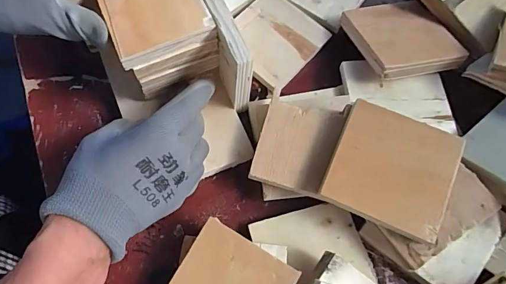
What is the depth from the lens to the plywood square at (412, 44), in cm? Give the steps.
Opposite edges: (340, 17), (468, 54)
Actual size across the view ≈ 13.2 cm
Size in the image = √((468 - 340)² + (54 - 17)²) = 133 px
Focal length ≈ 380 px
Distance = focal length · actual size / size in the image = 380 · 13.2 / 133 = 37.7 cm
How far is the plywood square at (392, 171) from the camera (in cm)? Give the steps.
Opposite edges: (334, 150), (450, 194)
Actual size across the view ≈ 9.9 cm
Size in the image = √((450 - 334)² + (194 - 150)²) = 124 px
Distance = focal length · actual size / size in the image = 380 · 9.9 / 124 = 30.3 cm
